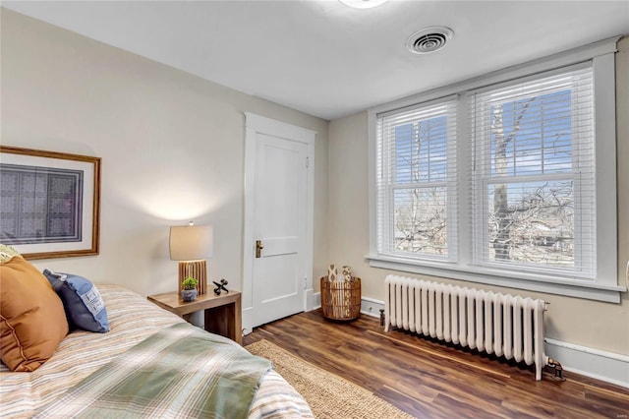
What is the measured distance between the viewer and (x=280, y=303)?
11.2ft

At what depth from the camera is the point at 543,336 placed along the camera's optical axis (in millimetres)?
2230

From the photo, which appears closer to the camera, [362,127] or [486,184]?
[486,184]

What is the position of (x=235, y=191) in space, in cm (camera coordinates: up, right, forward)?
(18, -79, 300)

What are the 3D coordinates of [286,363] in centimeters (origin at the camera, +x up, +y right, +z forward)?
(-122, -22, 238)

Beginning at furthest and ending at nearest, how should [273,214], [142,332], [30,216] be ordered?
[273,214], [30,216], [142,332]

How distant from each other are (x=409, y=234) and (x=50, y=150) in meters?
3.11

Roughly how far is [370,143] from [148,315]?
2809 millimetres

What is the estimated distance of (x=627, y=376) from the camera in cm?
204

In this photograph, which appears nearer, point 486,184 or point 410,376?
point 410,376

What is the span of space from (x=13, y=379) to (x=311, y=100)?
302cm

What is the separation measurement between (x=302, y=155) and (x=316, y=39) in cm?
163

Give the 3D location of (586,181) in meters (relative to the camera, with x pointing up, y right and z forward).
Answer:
(0.21, 2.01, 2.22)

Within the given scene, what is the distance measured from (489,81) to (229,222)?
2706 millimetres

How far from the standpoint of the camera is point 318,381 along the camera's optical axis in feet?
6.97

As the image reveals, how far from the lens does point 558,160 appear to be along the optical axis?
235 cm

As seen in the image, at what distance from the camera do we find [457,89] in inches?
111

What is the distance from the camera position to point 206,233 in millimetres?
2396

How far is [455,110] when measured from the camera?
2887 millimetres

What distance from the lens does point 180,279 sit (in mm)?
2379

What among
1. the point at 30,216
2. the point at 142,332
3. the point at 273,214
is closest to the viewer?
the point at 142,332

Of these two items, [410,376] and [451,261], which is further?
[451,261]

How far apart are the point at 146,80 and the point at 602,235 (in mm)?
3615
